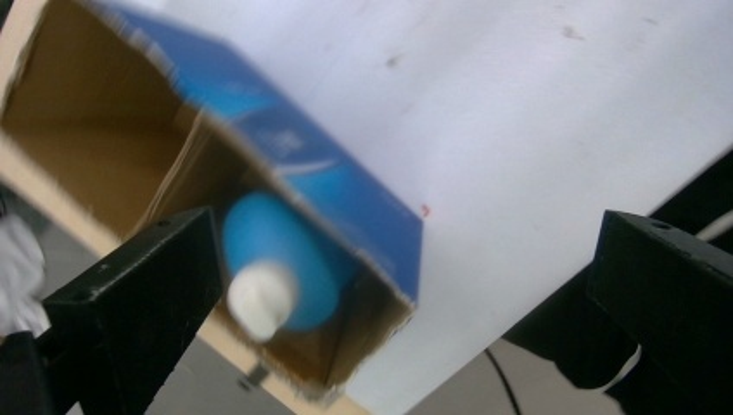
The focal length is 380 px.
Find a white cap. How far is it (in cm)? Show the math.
Location: (263, 287)
Edges: (239, 320), (289, 270)
Apparent size = √((289 − 239)² + (320 − 270)²) = 71 px
Real size ≈ 3.2 cm
Distance from the camera = focal length × real size ÷ apparent size = 380 × 3.2 ÷ 71 = 17.1 cm
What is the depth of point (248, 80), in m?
0.290
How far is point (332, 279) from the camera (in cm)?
21.1
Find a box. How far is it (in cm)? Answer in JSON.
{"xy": [151, 128], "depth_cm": 34.0}
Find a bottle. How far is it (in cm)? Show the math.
Location: (291, 268)
Edges: (235, 318), (310, 225)
Apparent size = √((310 − 235)² + (318 − 225)²) = 119 px
Real size ≈ 6.2 cm
Distance from the camera = focal length × real size ÷ apparent size = 380 × 6.2 ÷ 119 = 19.8 cm
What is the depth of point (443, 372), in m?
0.400
